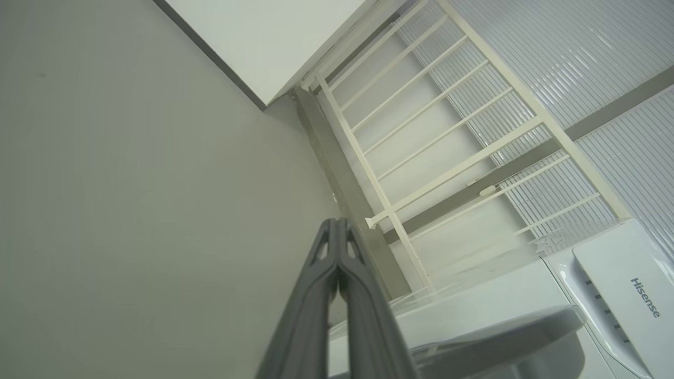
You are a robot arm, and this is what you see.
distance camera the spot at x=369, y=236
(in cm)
116.6 cm.
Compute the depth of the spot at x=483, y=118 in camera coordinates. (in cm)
98.1 cm.
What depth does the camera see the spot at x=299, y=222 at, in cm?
102.2 cm.
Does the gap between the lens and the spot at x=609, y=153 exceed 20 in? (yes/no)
Yes.
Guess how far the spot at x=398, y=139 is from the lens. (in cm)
117.4 cm.
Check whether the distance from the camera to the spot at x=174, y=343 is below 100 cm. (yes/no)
Yes.
